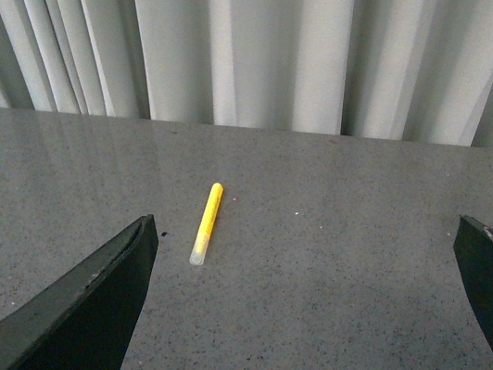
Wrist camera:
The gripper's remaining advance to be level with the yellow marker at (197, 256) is 22 centimeters.
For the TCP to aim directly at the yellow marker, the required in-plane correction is 9 centimeters left and 23 centimeters down.
